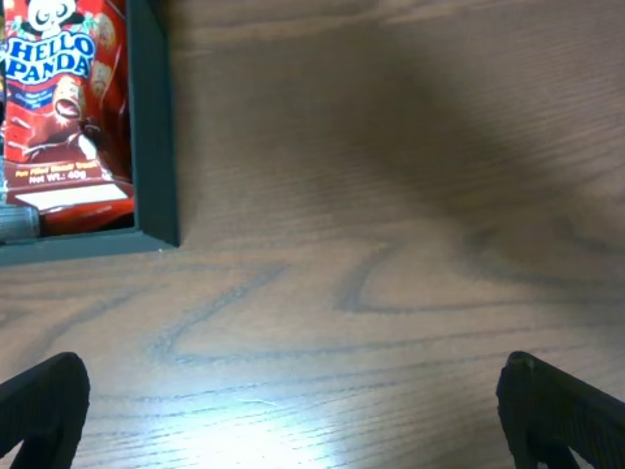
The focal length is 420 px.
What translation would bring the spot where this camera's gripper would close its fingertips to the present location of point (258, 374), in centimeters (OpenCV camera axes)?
(-3.4, 6.5, 20.4)

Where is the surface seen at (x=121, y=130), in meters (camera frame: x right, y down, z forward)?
(-0.123, -0.066, 0.264)

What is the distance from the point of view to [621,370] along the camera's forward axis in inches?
12.25

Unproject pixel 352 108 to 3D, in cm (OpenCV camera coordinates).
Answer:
(3.1, -9.9, 33.4)

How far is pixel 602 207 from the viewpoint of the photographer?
330 mm

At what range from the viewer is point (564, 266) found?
0.321 meters

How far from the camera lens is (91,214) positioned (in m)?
0.269

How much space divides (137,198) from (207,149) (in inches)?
4.14

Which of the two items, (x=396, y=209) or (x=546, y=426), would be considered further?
(x=396, y=209)

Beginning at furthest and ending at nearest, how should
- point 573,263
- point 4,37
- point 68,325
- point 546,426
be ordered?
point 573,263 → point 68,325 → point 4,37 → point 546,426

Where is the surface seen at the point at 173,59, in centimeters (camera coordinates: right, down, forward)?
(-11.2, -14.1, 33.4)

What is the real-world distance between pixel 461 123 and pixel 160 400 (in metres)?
0.306

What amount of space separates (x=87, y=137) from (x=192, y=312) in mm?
139

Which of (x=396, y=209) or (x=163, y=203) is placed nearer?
(x=163, y=203)

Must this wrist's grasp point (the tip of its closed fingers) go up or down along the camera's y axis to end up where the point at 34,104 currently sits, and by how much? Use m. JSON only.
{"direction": "up", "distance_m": 0.108}

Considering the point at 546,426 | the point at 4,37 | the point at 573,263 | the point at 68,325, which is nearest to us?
the point at 546,426

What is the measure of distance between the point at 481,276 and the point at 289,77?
21.2 cm

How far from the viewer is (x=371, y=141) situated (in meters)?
0.330

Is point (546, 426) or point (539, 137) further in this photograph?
point (539, 137)

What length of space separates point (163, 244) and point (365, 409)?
18.1cm

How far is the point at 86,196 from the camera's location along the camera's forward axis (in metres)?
0.245

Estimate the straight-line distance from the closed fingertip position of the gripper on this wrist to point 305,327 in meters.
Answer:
0.214

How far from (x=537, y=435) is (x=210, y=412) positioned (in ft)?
0.832

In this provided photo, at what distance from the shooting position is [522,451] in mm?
89

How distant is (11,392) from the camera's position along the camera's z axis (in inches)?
2.75

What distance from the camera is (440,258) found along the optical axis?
318mm

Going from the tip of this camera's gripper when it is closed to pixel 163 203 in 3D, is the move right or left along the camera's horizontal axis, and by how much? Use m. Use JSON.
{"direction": "left", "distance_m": 0.096}
